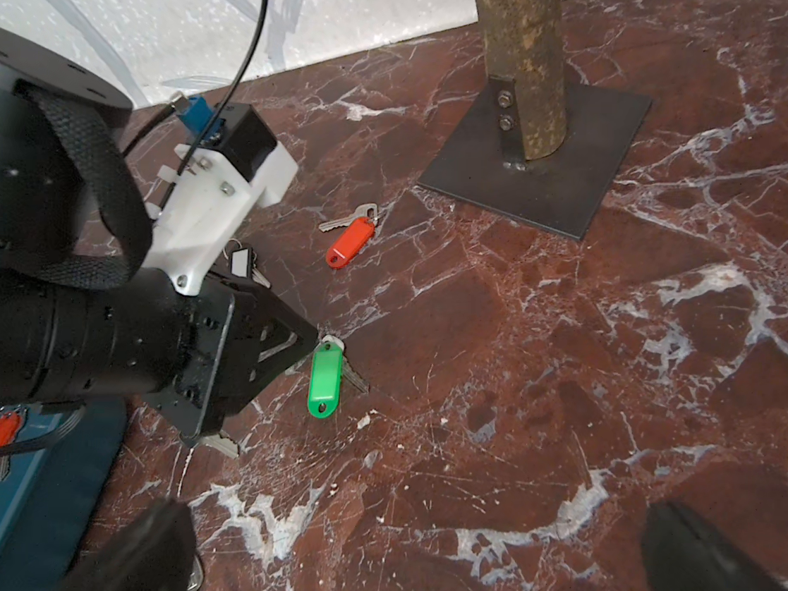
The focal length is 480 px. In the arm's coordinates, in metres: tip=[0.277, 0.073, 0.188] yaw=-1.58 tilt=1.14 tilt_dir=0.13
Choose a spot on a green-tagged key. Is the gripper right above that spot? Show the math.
Green-tagged key: pixel (324, 379)
Where the gripper would land: (524, 590)
Gap right in the image: about -0.119 m
Gap up in the image: about 0.112 m
Image right, in the arm's axes = (cos(yaw), sin(yaw)) = (cos(-1.58), sin(-1.58)) = (-0.009, -1.000)
Image up, in the arm's axes = (-sin(yaw), cos(yaw)) = (1.000, -0.009)
Move = gap right * image right + gap up * image up = -0.119 * (-0.009, -1.000) + 0.112 * (1.000, -0.009) = (0.113, 0.118) m
Goal = tip + move = (0.277, 0.073) + (0.113, 0.118) = (0.390, 0.191) m
Distance to move = sqrt(0.113^2 + 0.118^2) = 0.163 m
Lined up (within 0.02 m)? 0.163 >= 0.02, so no
